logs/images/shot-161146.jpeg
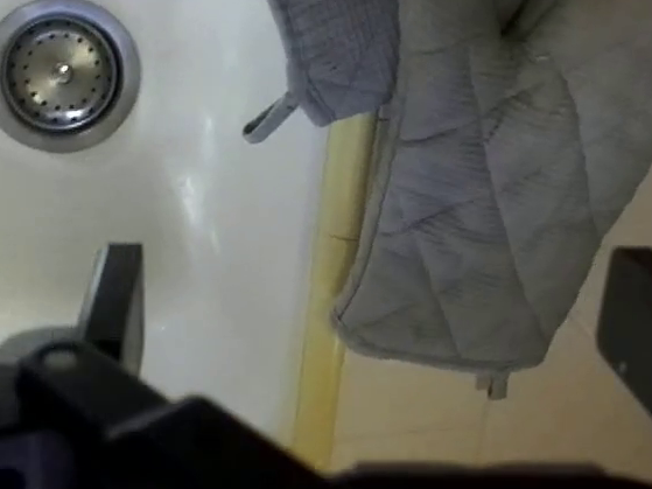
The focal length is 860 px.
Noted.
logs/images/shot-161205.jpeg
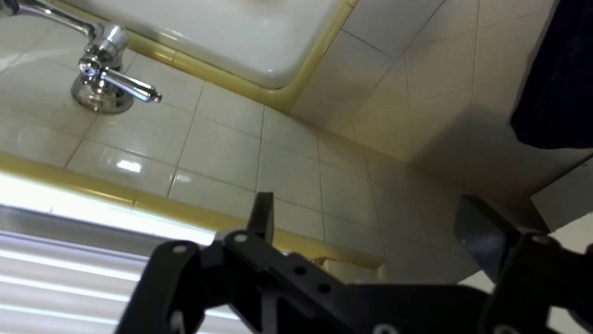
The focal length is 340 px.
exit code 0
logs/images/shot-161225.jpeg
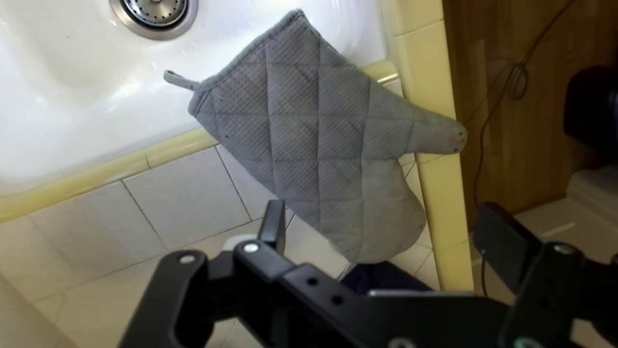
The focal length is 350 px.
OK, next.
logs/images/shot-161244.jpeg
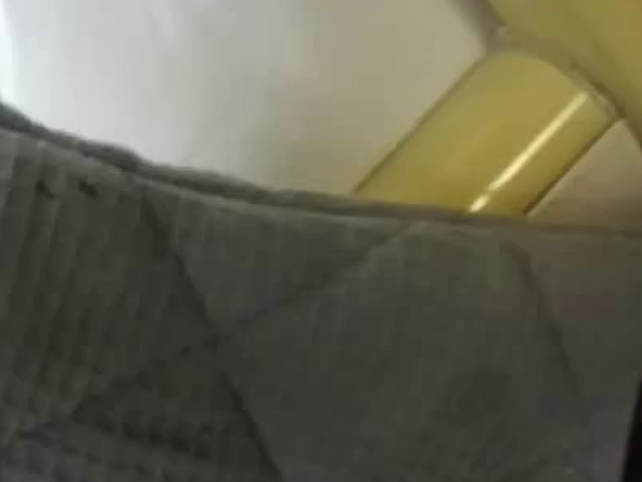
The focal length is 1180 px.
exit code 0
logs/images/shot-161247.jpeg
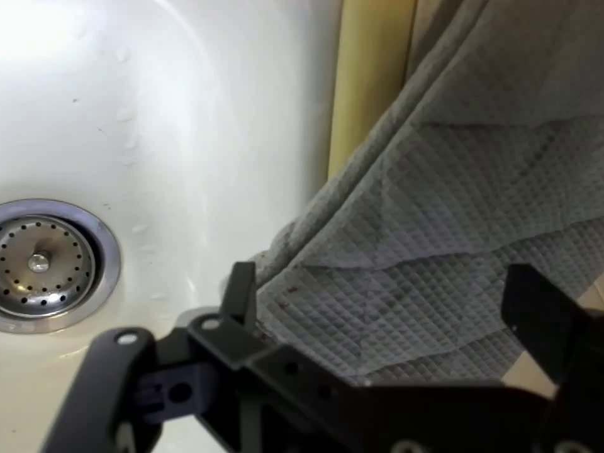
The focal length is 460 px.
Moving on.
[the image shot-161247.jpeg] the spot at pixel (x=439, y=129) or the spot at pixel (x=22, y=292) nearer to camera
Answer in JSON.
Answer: {"answer": "spot at pixel (x=439, y=129)"}
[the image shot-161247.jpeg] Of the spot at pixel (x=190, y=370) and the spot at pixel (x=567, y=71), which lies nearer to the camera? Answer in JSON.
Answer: {"answer": "spot at pixel (x=190, y=370)"}
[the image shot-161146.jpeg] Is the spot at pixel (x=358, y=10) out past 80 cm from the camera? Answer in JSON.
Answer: {"answer": false}
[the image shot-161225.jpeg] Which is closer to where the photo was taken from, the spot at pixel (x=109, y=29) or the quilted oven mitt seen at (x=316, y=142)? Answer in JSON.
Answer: {"answer": "quilted oven mitt seen at (x=316, y=142)"}
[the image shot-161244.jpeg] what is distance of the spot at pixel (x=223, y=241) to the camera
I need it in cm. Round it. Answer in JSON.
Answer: {"answer_cm": 17}
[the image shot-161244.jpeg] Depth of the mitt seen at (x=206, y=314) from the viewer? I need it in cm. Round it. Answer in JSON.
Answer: {"answer_cm": 17}
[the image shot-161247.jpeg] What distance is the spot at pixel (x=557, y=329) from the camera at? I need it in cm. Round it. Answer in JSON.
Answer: {"answer_cm": 13}
